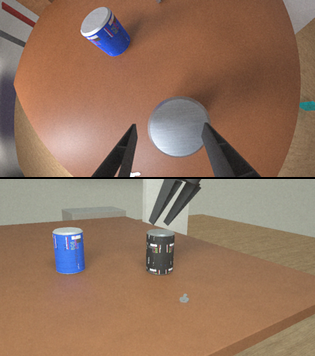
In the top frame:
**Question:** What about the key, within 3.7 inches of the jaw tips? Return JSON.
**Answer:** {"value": false}

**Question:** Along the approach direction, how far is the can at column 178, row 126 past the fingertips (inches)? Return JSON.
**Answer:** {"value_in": 0.7}

